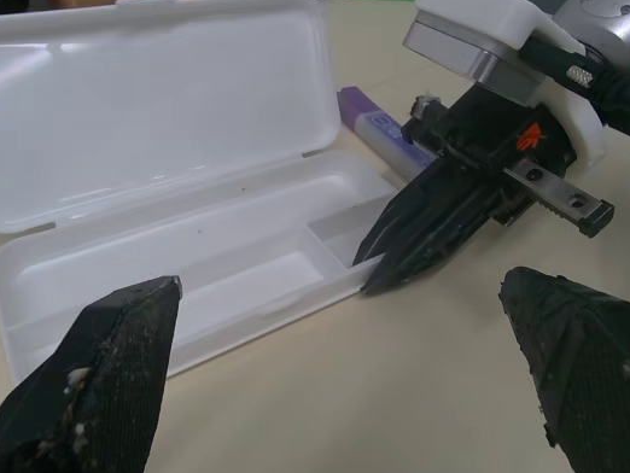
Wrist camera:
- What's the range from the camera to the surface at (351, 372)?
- roughly 19.7 cm
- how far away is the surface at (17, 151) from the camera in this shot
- roughly 21.8 cm
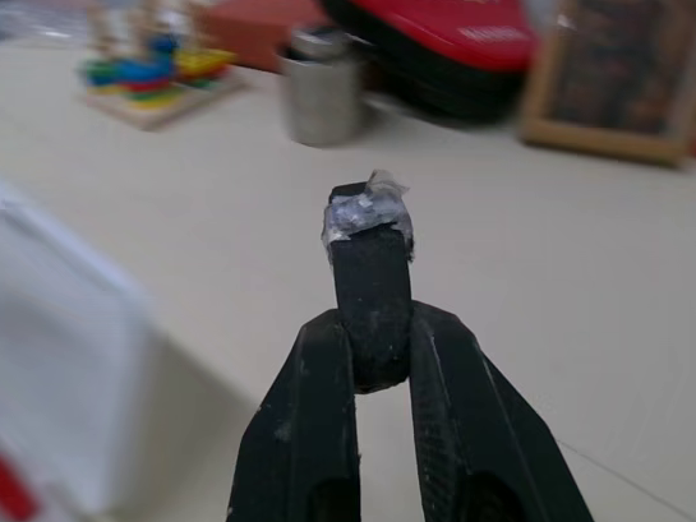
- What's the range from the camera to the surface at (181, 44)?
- roughly 50.6 cm
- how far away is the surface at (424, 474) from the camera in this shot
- roughly 7.6 cm
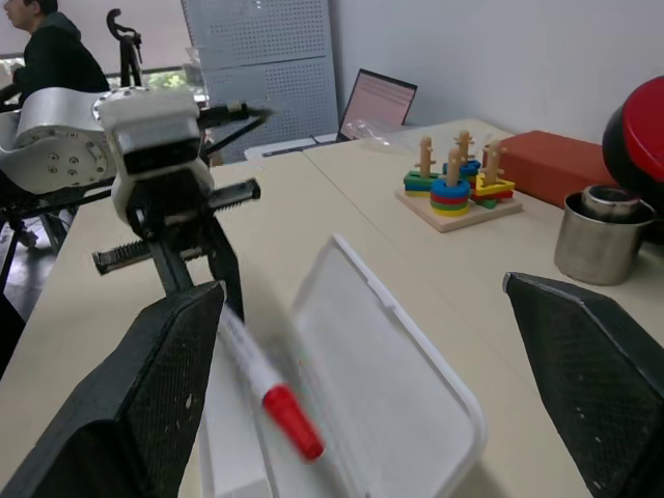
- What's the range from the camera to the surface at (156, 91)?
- roughly 20.5 cm
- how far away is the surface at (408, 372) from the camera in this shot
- roughly 23.9 cm
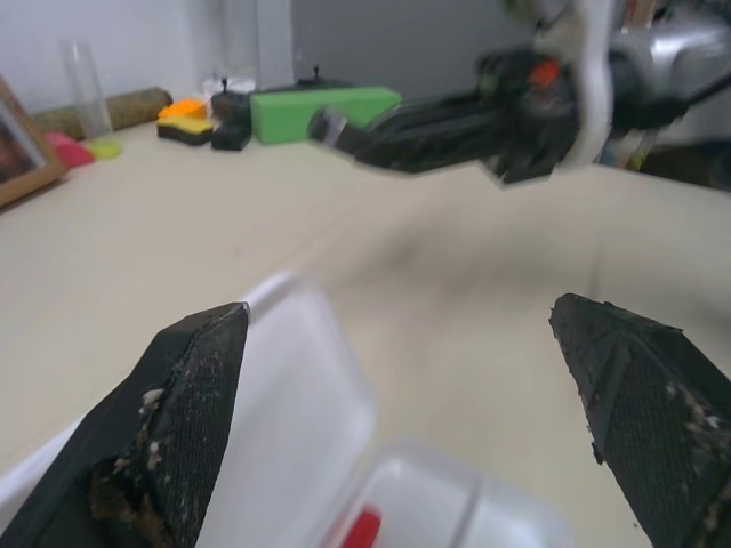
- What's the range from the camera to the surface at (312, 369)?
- roughly 18.9 cm
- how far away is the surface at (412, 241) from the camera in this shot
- roughly 40.6 cm
